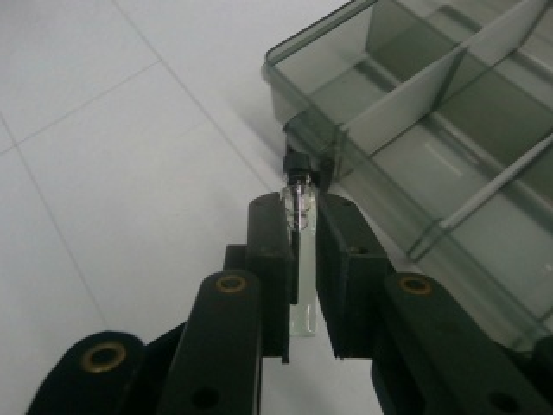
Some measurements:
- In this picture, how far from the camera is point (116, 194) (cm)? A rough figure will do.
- About 18 centimetres
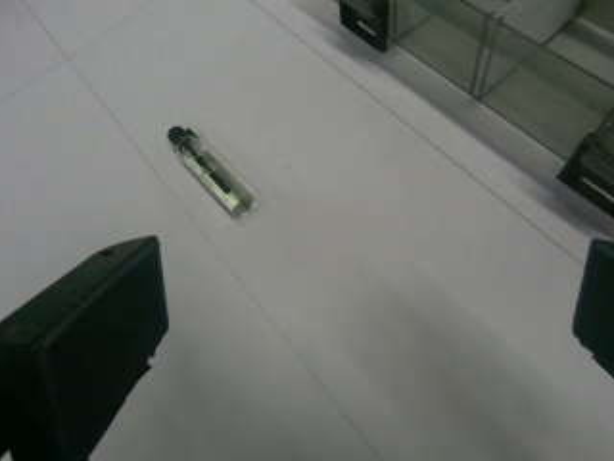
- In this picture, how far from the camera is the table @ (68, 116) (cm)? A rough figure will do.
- About 21 centimetres
